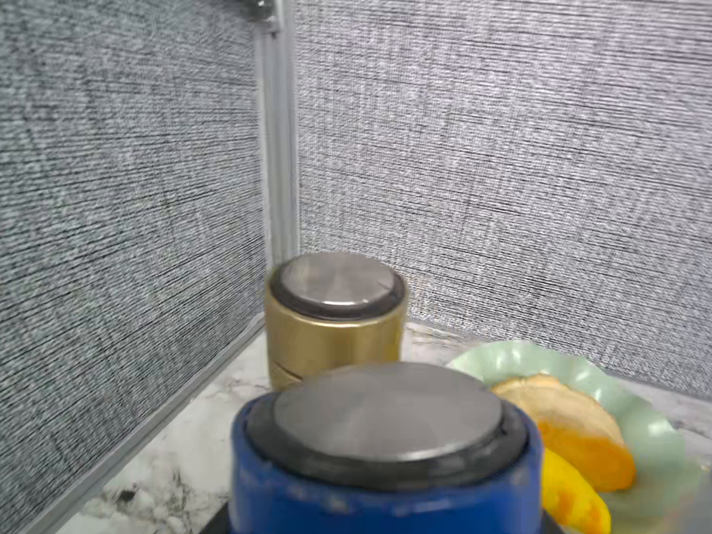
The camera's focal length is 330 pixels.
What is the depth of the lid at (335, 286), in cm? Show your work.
True span ≈ 5.6 cm
Edges: (271, 286), (404, 286)
Apparent span = 404 - 271 = 133 px
Distance from the camera = focal length * true span / apparent span = 330 * 5.6 / 133 = 13.9 cm
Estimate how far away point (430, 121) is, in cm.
44.1
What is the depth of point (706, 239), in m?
0.411
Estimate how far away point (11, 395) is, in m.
0.257
